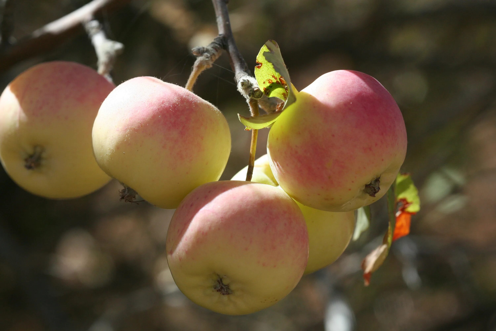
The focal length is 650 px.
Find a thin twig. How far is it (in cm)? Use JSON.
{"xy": [254, 139], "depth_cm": 27.3}
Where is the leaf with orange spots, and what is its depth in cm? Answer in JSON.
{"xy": [396, 221], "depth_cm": 33.0}
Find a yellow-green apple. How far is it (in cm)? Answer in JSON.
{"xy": [237, 246], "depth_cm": 25.0}
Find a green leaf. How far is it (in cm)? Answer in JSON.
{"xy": [274, 74], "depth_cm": 26.0}
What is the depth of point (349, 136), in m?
0.252
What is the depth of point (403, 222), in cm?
32.9
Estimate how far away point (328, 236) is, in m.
0.288
